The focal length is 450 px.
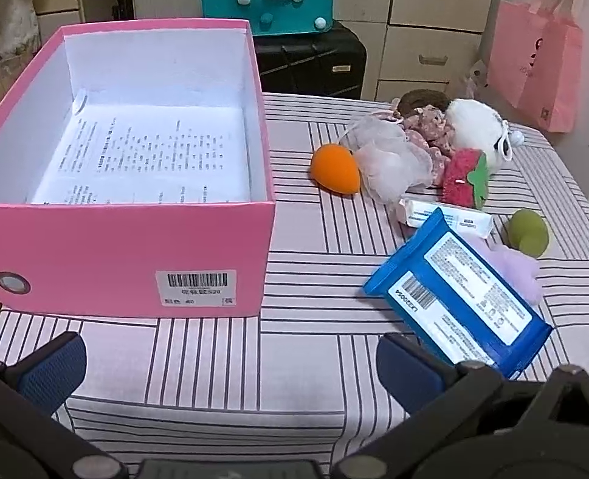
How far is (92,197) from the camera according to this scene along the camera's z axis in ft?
1.228

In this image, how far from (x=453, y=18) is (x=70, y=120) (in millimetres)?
1184

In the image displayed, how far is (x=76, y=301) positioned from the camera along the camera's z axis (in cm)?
28.3

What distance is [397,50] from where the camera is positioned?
125.8 centimetres

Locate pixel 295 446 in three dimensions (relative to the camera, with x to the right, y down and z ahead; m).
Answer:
(0.004, 0.134, 0.274)

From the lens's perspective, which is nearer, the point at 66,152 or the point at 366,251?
the point at 366,251

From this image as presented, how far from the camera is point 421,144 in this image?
0.437 metres

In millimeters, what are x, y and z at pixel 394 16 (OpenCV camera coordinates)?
(305, -632, 1174)

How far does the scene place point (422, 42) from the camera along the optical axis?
49.26 inches

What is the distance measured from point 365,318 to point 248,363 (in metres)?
0.093

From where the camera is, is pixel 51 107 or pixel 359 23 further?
pixel 359 23

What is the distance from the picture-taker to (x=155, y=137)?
0.445 meters

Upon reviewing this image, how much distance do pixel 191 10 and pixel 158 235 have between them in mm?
1007

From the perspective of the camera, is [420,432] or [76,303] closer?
[420,432]

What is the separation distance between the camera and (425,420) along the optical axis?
0.078 metres

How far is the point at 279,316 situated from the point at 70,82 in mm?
351

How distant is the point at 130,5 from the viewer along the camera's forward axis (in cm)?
101.3

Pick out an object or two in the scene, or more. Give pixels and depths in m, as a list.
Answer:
- open pink box [124, 251]: 0.250 m
- blue wipes pack [459, 296]: 0.304 m
- striped table [313, 342]: 0.310 m
- orange sponge [335, 167]: 0.401 m
